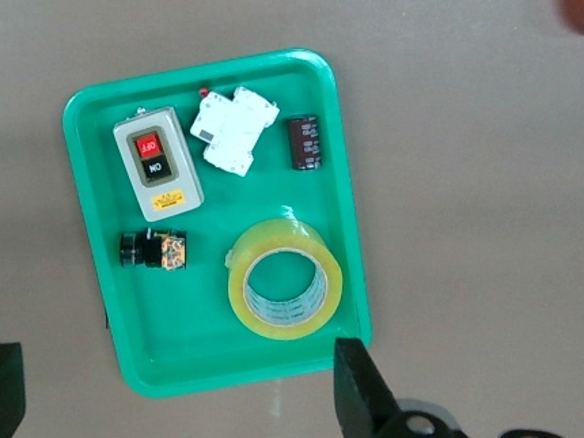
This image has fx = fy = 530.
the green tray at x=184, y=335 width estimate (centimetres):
26.3
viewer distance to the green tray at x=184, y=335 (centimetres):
57.3
